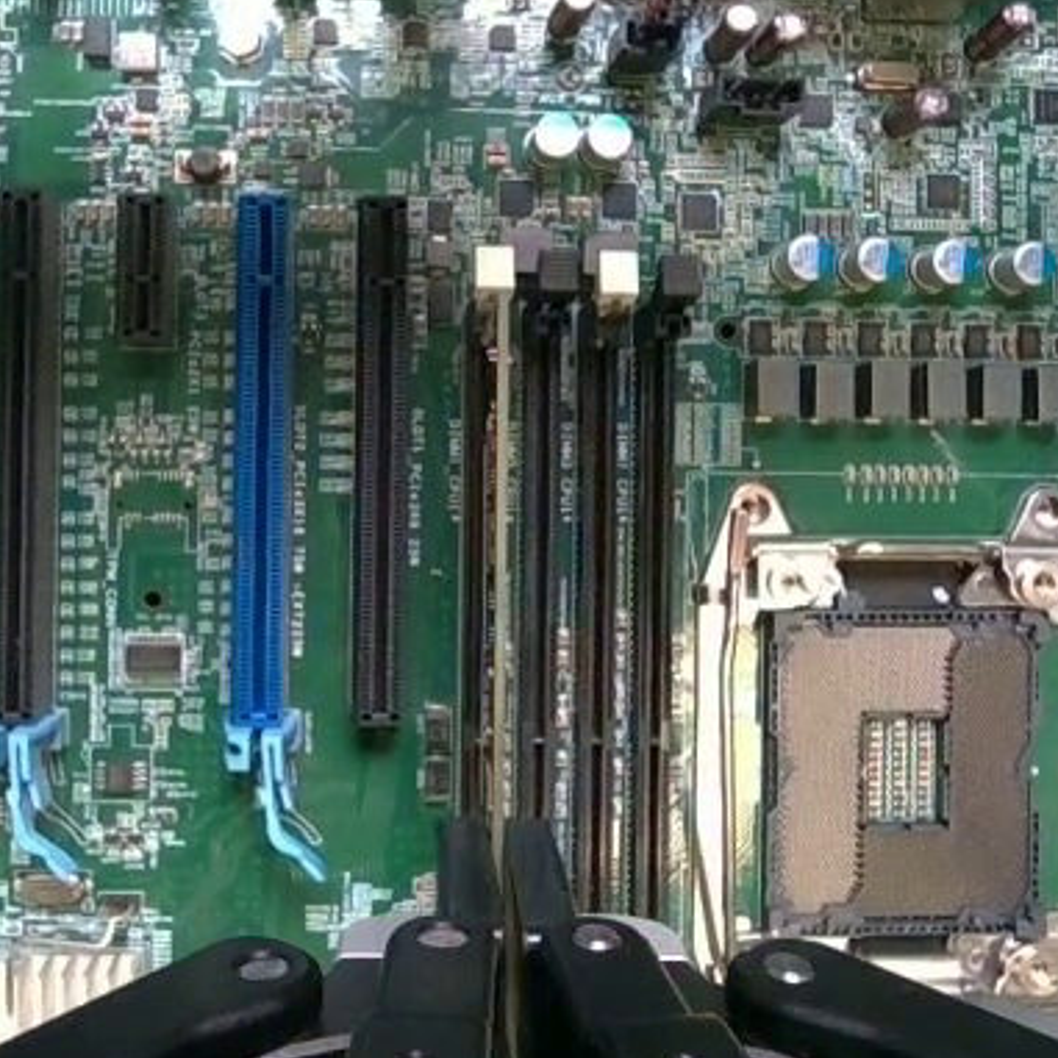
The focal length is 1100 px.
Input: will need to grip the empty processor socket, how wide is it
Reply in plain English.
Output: The span of the empty processor socket from edge to edge is 1.9 inches.
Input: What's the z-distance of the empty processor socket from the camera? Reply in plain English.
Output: The empty processor socket lies at roughly 7.8 inches from the camera.
